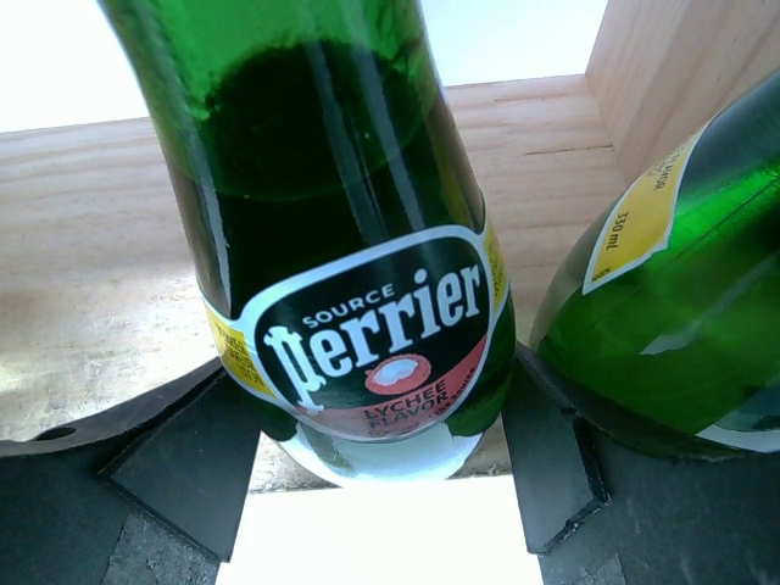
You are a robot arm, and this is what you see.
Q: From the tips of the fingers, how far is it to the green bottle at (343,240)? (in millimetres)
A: 88 millimetres.
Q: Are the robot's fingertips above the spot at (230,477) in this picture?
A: Yes.
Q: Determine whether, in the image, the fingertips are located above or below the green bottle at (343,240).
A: Below.
